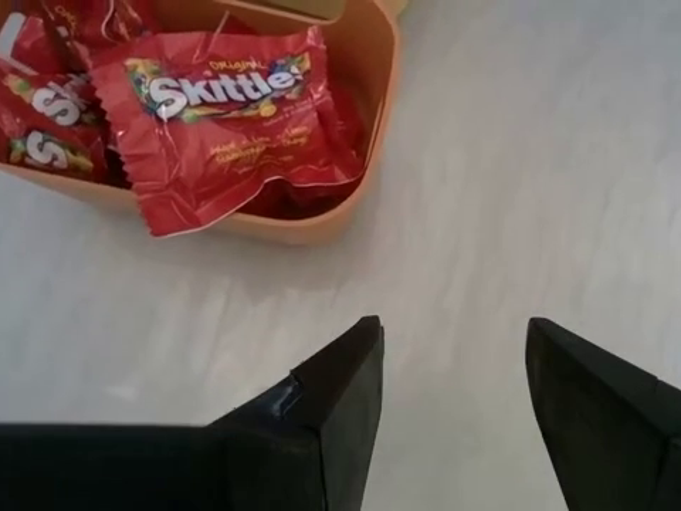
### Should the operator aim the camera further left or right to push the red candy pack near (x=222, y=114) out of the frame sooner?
Right.

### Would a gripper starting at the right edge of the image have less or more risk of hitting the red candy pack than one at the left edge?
Less.

